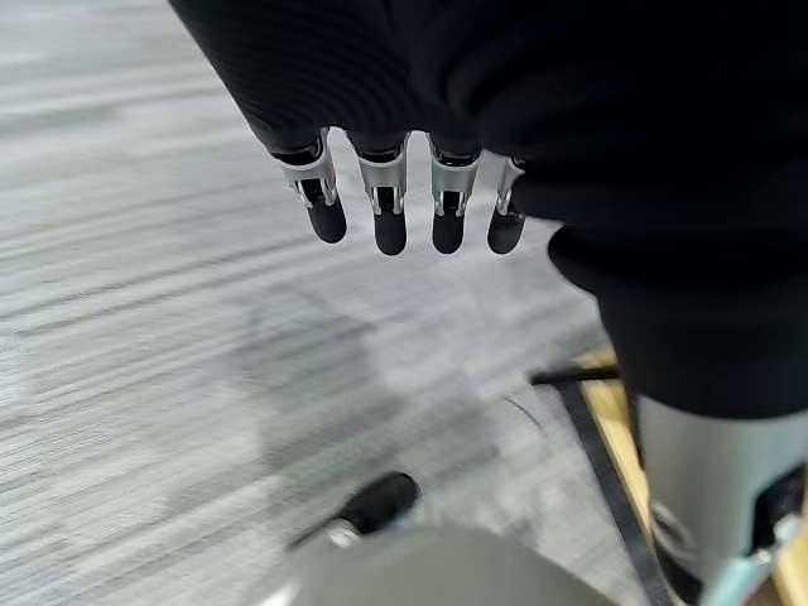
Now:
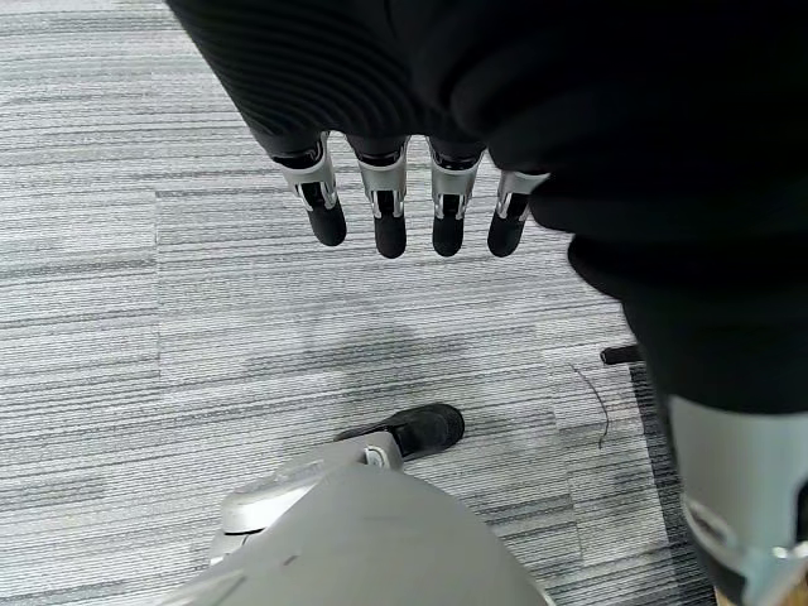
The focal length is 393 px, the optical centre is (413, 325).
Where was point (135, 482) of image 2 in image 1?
out of view
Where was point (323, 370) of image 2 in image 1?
[259, 480]
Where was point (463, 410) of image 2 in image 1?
[411, 471]
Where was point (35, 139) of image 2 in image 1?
out of view
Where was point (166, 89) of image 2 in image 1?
[7, 225]
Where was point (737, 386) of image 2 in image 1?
on the gripper
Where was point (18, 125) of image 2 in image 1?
out of view
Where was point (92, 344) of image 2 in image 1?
out of view
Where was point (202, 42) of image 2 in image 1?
on the gripper
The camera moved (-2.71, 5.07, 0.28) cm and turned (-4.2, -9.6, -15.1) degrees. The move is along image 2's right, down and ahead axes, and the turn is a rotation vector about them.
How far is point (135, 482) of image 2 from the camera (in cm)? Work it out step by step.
In image 1: out of view, so can't triangulate
Estimated depth ~ 50.2 cm
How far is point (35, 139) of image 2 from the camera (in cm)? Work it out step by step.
In image 1: out of view, so can't triangulate
Estimated depth ~ 56.0 cm
